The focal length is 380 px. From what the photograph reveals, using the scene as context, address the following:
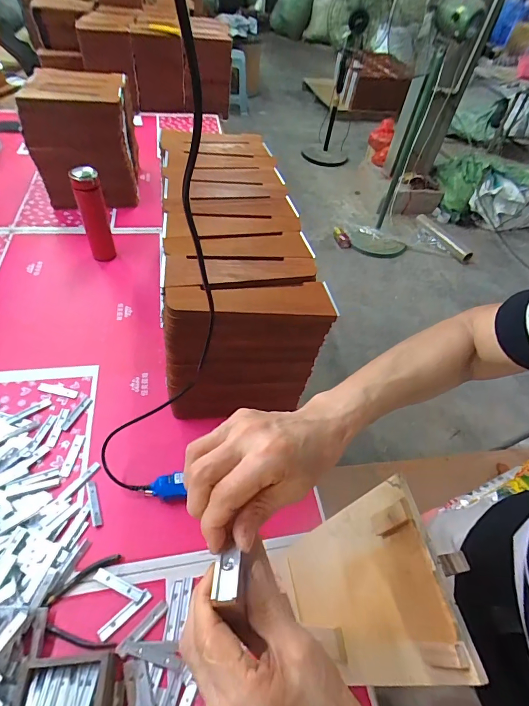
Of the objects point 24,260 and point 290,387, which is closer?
point 290,387

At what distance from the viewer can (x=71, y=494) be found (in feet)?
2.104

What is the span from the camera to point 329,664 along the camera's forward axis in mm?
207

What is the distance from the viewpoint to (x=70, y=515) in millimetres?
620

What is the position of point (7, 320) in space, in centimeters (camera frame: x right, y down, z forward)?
(-61.0, -7.6, 88.9)

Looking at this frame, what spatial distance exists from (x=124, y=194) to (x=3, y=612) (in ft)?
3.616

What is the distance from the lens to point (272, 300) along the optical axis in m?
0.570

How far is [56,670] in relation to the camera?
465 mm

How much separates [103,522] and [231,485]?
1.675 ft

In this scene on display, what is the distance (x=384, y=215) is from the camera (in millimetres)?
2676

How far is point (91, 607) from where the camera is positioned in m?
0.549

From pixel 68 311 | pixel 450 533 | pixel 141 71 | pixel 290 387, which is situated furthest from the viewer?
pixel 141 71

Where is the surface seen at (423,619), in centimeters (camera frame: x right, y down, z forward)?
(12.3, 20.6, 29.0)

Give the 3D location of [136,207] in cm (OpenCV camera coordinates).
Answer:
(-41.9, -47.7, 122.9)

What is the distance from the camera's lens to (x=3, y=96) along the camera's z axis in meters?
1.612

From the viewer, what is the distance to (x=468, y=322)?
340 millimetres

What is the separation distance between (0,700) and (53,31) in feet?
8.197

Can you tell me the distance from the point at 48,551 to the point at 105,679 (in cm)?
20.0

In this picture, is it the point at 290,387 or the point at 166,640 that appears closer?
the point at 166,640

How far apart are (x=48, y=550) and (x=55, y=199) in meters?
1.019

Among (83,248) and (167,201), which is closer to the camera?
(167,201)

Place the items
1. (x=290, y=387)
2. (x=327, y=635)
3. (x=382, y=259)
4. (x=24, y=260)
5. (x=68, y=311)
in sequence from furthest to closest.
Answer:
(x=382, y=259)
(x=24, y=260)
(x=68, y=311)
(x=290, y=387)
(x=327, y=635)

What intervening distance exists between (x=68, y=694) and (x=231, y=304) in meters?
0.522
